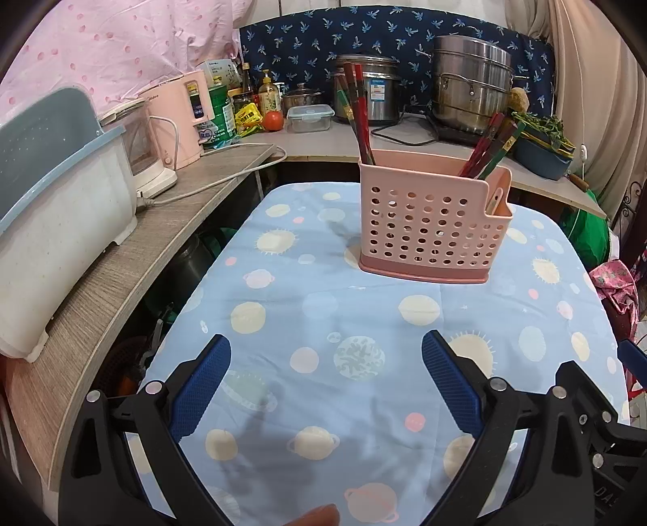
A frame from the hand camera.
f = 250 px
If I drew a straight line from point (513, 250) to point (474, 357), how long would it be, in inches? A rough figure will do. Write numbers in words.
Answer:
Nine inches
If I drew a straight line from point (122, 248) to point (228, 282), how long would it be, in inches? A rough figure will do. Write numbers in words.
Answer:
Eight inches
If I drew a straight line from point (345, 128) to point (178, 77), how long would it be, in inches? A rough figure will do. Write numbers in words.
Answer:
Twenty-one inches
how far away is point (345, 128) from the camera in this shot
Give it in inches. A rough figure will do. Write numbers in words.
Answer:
Twenty-nine inches
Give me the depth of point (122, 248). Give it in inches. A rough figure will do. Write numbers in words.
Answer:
Twelve inches
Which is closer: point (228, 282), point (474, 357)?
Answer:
Point (474, 357)
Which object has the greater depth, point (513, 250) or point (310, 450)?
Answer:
Point (513, 250)
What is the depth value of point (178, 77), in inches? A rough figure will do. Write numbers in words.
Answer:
Sixteen inches
